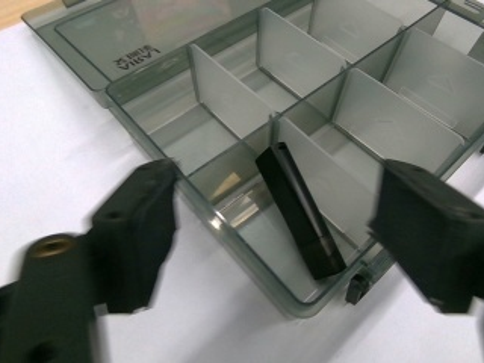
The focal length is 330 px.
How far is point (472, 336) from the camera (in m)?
0.136
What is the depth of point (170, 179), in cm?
8.7
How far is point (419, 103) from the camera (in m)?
0.196
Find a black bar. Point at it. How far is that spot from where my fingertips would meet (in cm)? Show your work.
Where the fingertips would meet: pixel (283, 187), depth: about 11.2 cm
Black bar: pixel (300, 217), depth: about 14.1 cm
Ahead = object depth - fingertip depth = 14.1 - 11.2 = 2.9 cm
Right of the fingertips: about 1.0 cm
Down from the fingertips: about 1.3 cm
Distance = sqrt(ahead^2 + right^2 + down^2) = sqrt(2.9^2 + 1.0^2 + 1.3^2) = 3.3 cm
